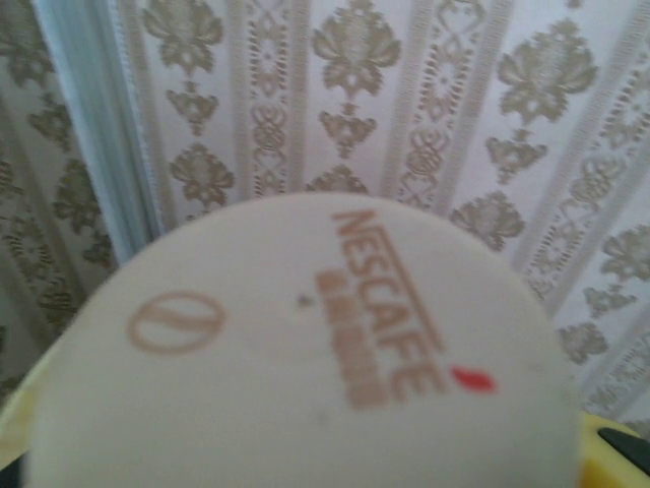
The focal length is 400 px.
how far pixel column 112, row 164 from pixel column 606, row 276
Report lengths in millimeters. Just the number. 488
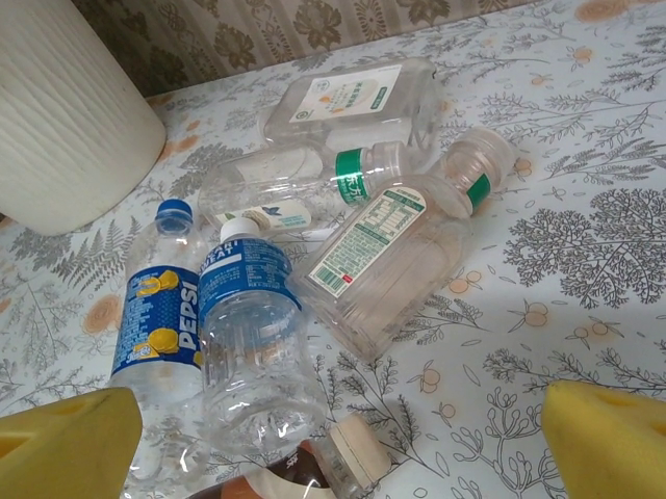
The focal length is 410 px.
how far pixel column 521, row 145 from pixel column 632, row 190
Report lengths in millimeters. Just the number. 81
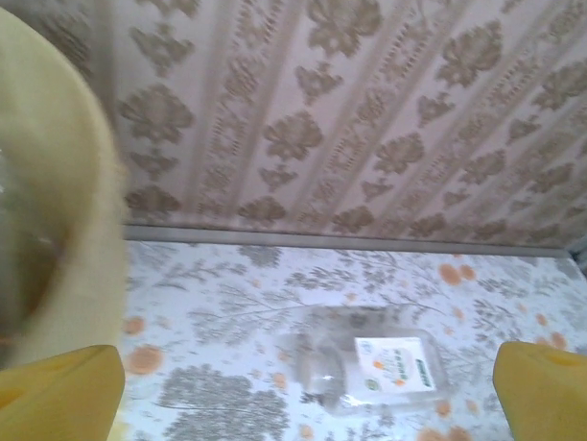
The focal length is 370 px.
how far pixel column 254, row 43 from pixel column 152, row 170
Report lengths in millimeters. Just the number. 185
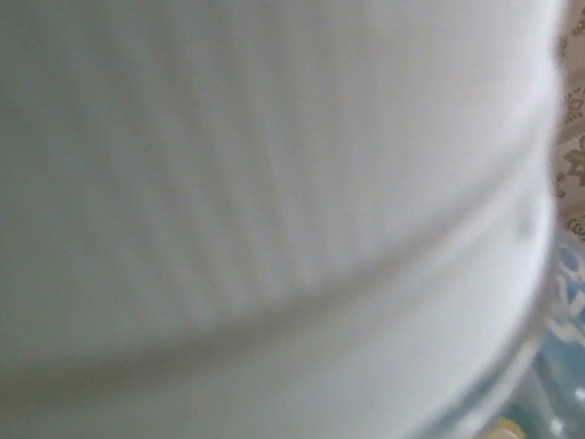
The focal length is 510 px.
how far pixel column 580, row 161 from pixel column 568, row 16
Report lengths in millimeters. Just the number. 163
